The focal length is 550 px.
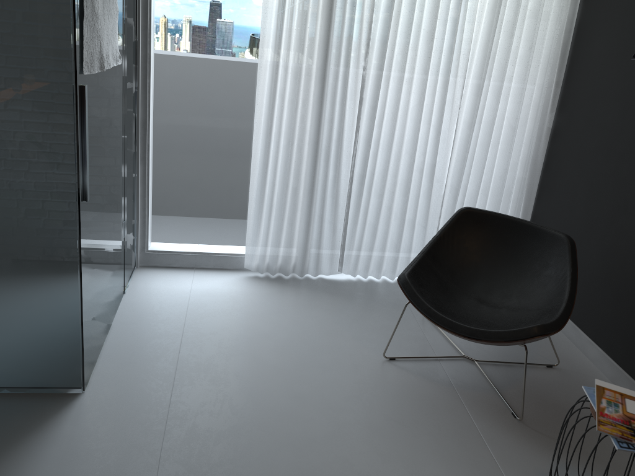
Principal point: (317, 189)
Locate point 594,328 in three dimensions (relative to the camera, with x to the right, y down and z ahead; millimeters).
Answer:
(1478, 742, 2924)

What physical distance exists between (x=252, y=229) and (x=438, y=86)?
1426mm

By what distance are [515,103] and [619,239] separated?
102 centimetres

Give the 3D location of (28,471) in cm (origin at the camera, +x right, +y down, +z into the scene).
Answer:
(-100, 97, 189)

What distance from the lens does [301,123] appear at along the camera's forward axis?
3.21 metres

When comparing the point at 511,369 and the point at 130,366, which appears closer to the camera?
the point at 130,366

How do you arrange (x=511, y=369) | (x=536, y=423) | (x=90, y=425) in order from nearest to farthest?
(x=90, y=425) < (x=536, y=423) < (x=511, y=369)

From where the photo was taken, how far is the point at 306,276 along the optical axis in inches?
139

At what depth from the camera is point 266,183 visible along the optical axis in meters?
3.31

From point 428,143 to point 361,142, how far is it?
0.43m

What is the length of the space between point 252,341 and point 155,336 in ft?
1.56

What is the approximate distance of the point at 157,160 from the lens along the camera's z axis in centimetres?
329

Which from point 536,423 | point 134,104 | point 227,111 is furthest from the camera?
point 227,111

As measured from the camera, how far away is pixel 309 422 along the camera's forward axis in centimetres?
226

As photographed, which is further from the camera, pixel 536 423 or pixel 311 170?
pixel 311 170

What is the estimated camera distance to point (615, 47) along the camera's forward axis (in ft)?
9.48

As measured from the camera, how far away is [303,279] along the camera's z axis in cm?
348

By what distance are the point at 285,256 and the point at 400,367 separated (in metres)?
1.08

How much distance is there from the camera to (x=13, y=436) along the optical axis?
6.65ft

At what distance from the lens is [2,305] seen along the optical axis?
213 centimetres

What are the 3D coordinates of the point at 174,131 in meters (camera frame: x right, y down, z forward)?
(-0.85, -0.34, 3.25)

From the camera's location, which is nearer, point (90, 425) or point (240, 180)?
point (90, 425)

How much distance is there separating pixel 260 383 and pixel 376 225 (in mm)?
1331
